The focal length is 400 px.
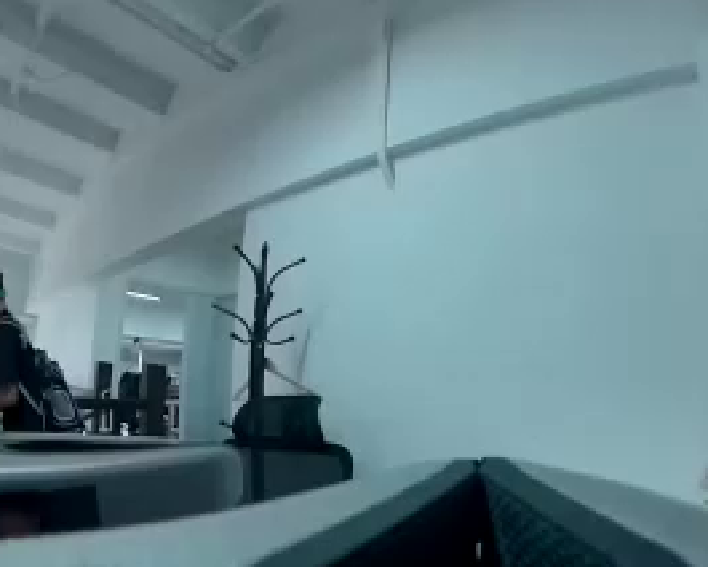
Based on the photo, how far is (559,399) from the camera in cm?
112.8

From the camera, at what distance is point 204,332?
11.456 feet

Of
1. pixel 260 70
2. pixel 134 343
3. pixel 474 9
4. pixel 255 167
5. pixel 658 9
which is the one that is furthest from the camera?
pixel 134 343

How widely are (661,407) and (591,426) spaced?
0.718ft

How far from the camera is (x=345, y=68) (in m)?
2.15

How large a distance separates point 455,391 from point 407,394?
206 millimetres

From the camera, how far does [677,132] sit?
991 mm

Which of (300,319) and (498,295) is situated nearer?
(498,295)

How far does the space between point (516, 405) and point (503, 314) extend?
1.024ft

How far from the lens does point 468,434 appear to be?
4.315 ft

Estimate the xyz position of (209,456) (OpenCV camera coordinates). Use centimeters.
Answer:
(-5.4, 6.1, 14.5)

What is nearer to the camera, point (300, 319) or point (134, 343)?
point (300, 319)

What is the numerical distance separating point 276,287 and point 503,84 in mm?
1479

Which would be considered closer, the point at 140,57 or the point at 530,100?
the point at 530,100

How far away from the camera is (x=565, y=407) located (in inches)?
43.83

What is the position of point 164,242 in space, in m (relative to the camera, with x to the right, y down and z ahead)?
(-1.511, -0.306, 3.243)

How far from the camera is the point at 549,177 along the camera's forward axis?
4.220 ft

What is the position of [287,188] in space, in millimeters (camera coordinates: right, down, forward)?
(-375, -511, 2233)

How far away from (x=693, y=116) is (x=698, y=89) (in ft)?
0.39

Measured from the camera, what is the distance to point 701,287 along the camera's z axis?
890 millimetres

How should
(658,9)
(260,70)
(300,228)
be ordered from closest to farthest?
1. (658,9)
2. (300,228)
3. (260,70)

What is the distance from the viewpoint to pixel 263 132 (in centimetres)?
255.7

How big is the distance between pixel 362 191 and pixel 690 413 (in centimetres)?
160.5
